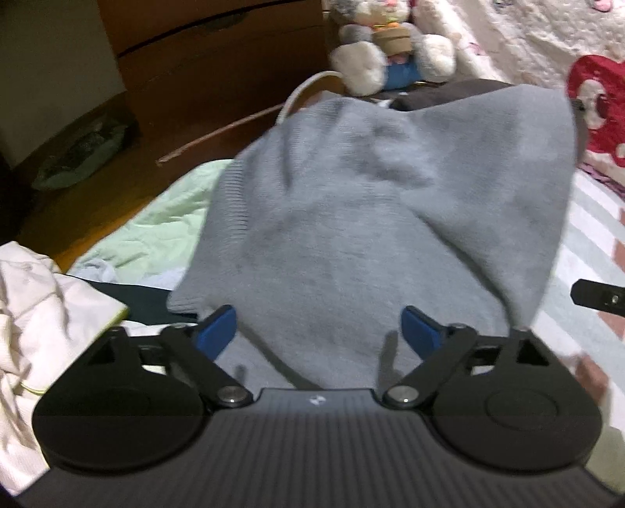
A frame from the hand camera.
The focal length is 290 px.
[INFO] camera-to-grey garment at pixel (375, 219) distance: 20.0 cm
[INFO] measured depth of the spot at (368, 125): 24.1 cm
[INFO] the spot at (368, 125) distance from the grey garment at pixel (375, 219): 9.6 cm
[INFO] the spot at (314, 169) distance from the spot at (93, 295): 26.7 cm
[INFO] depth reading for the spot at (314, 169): 21.3 cm
